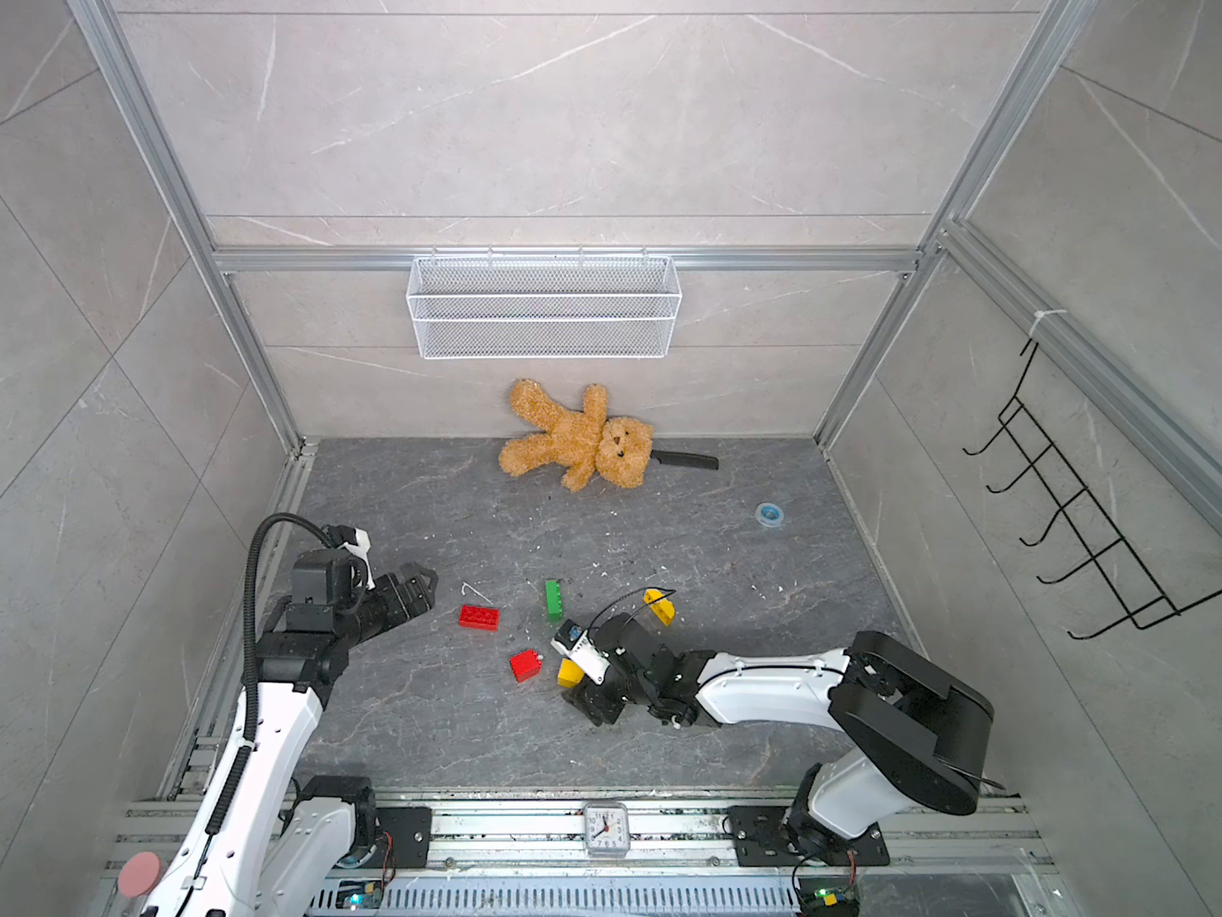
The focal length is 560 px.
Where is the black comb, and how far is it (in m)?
(690, 460), 1.196 m
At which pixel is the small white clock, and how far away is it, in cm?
(607, 827), 74.7 cm
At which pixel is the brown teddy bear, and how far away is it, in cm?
(586, 442), 113.4 cm
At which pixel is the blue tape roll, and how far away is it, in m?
(769, 515), 1.103 m
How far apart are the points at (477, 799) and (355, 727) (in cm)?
21.4
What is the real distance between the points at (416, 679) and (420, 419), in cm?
58.1
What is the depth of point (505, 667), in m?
0.912
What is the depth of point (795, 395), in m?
1.194
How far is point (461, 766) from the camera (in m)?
0.816
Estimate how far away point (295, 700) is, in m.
0.504
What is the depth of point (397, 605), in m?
0.693
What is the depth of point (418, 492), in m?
1.145
